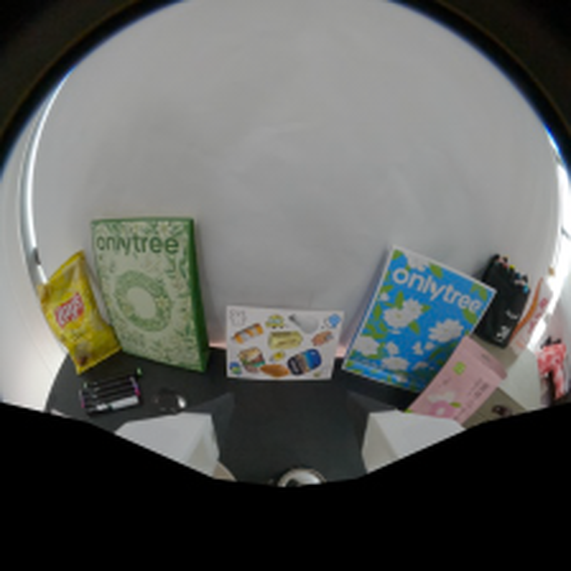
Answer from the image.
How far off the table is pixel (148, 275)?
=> 20.6 centimeters
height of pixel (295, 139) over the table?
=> 40.5 centimeters
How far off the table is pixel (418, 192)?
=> 37.4 centimeters
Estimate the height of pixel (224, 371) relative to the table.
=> 0.0 centimeters
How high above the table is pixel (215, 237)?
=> 26.2 centimeters
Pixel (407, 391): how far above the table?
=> 0.0 centimeters
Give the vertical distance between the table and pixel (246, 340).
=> 8.2 centimeters
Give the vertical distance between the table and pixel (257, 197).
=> 32.4 centimeters
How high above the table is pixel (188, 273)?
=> 21.5 centimeters
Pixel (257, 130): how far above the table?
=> 41.2 centimeters
